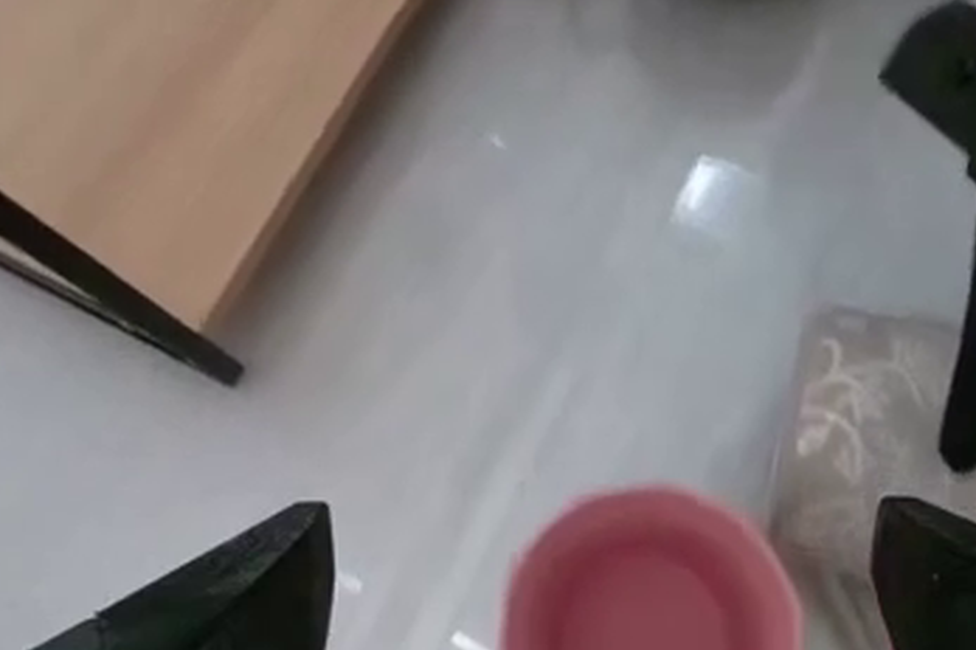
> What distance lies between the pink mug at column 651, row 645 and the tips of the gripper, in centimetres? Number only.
21.3
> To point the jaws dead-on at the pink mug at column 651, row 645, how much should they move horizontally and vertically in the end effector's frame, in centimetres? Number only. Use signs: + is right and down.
(3.2, 13.1)
